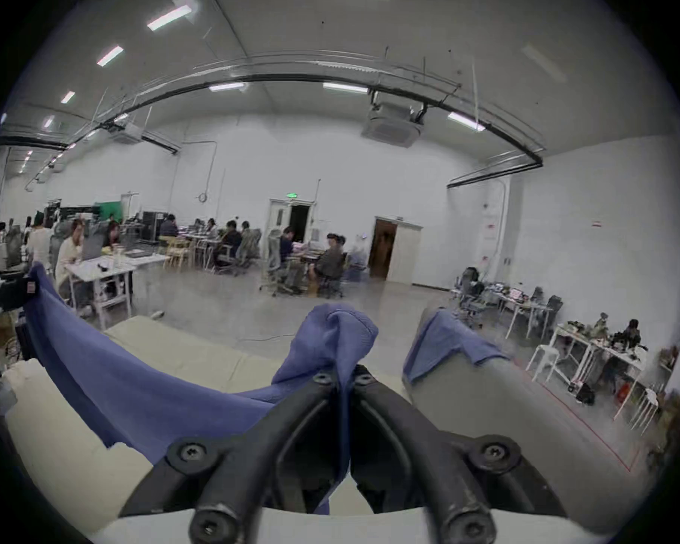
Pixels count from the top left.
Operator: Looking at this photo, what's the depth of the spot at pixel (417, 237) (m)? Answer in JSON.
Robot: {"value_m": 6.93}
Operator: Looking at this photo, what's the depth of the spot at pixel (280, 193) (m)? Answer in JSON.
Robot: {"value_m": 6.59}
Operator: Looking at this photo, what's the depth of the spot at pixel (207, 162) (m)? Answer in JSON.
Robot: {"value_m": 6.24}
Operator: Looking at this photo, what's the depth of the spot at pixel (303, 197) (m)? Answer in JSON.
Robot: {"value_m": 6.64}
Operator: Looking at this photo, what's the depth of the spot at pixel (253, 169) (m)? Answer in JSON.
Robot: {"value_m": 6.40}
